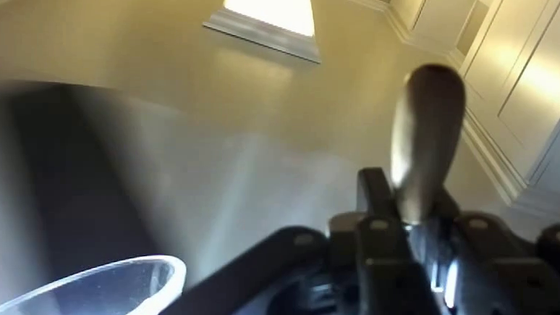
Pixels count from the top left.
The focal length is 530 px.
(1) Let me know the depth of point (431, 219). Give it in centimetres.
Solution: Point (431, 219) sits about 14.0 centimetres away.
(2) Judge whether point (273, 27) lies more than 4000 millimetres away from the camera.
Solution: nope
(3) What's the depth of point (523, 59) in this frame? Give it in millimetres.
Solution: Roughly 2005 millimetres.
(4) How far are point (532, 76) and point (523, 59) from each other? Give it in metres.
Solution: That's roughly 0.134 metres.
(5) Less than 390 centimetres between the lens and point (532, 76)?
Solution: yep
